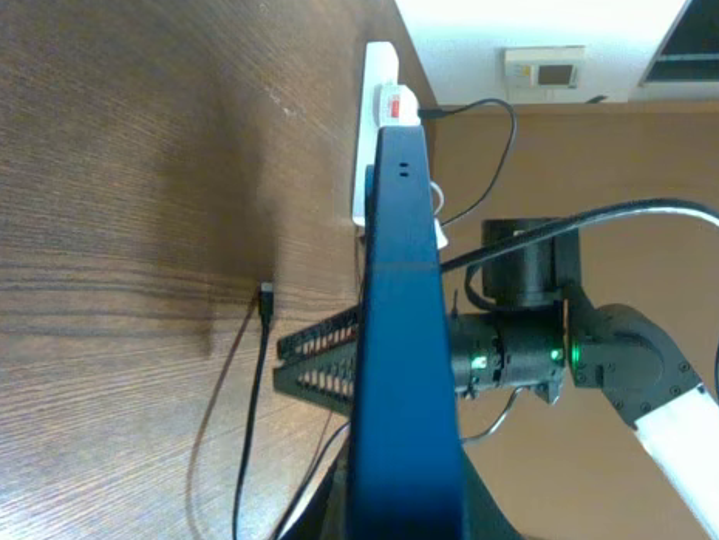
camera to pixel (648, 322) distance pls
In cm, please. Somewhere near 32.5 centimeters.
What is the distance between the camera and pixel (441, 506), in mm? I'd say 61 millimeters.
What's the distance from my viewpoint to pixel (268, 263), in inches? Pixel (268, 263) sits about 15.0 inches away.
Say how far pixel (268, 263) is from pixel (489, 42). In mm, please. It comes to 541 millimeters.
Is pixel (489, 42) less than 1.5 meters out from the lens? yes
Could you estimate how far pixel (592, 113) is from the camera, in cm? The camera is 87.4 centimeters from pixel (592, 113).
